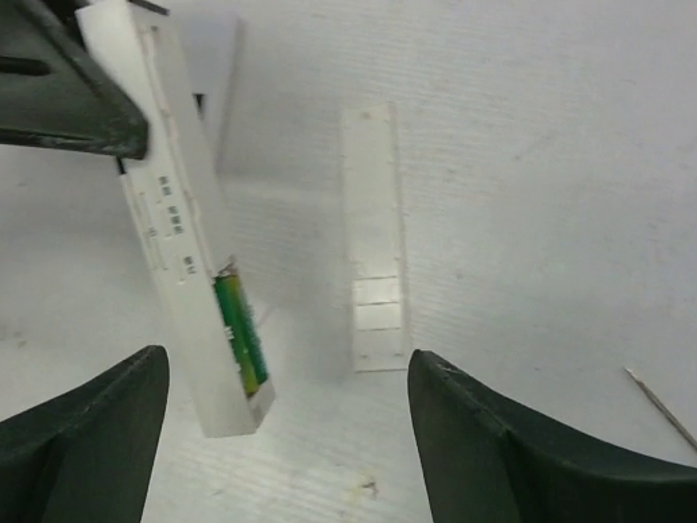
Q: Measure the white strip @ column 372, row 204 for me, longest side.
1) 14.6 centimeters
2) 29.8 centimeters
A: 1) 14.6 centimeters
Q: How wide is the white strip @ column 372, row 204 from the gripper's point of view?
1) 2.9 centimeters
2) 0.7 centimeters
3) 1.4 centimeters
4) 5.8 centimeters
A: 1) 2.9 centimeters
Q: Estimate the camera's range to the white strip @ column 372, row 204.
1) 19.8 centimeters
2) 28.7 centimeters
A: 2) 28.7 centimeters
